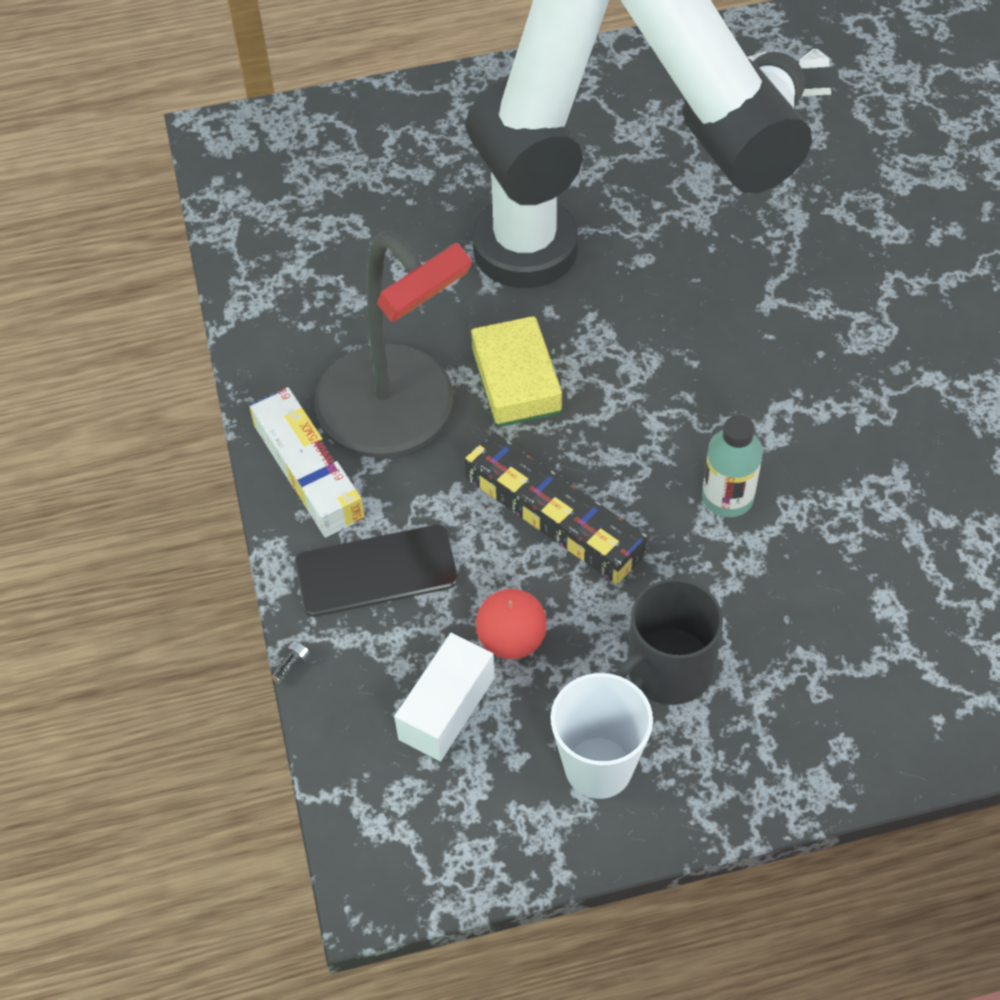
(1) distance camera the phone @ (x=375, y=570)
Measure in meters. Number only.
Solution: 1.60
(2) Range to the sponge @ (x=516, y=371)? Measure in meters. Number only.
Solution: 1.70
(3) So how far away from us is the mug @ (x=673, y=631) in this picture? Measure in meters. Number only.
Solution: 1.55
(4) The bolt @ (x=292, y=659) closer than 1 m to the lens?
Solution: Nope.
(5) Camera-wise, the surface at (x=431, y=536) or the surface at (x=685, y=130), which is closer?
Solution: surface at (x=431, y=536)
(6) Which of the two, the surface at (x=128, y=518) or the surface at (x=737, y=151), is further from the camera?
Solution: surface at (x=128, y=518)
(7) i need the depth for the surface at (x=576, y=366)
Measure in meters. Number only.
Solution: 1.75
